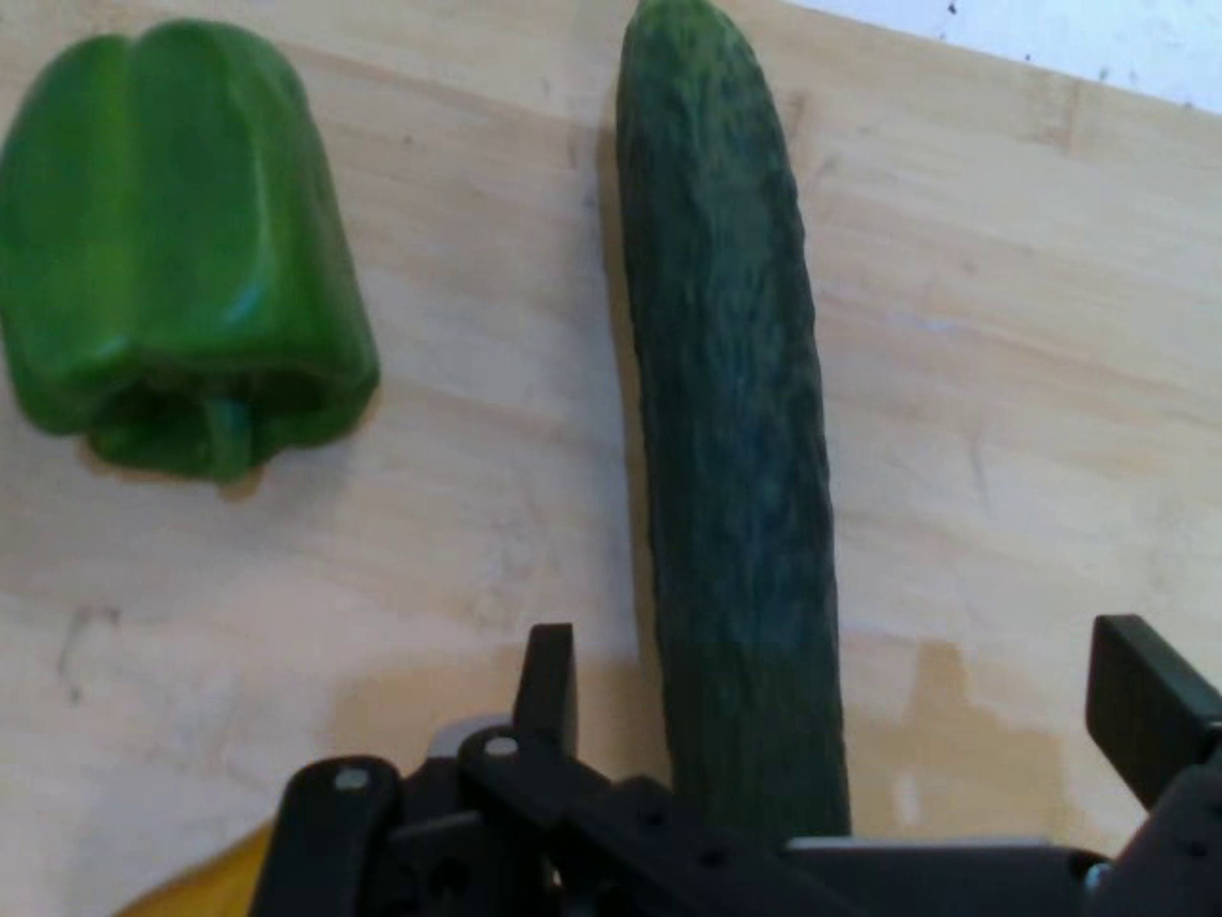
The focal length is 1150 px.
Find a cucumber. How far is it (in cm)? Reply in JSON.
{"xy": [736, 459], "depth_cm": 22.8}
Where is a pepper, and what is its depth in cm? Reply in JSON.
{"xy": [170, 249], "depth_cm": 21.8}
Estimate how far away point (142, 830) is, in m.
0.26
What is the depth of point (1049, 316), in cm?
27.9
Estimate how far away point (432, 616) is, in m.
0.27
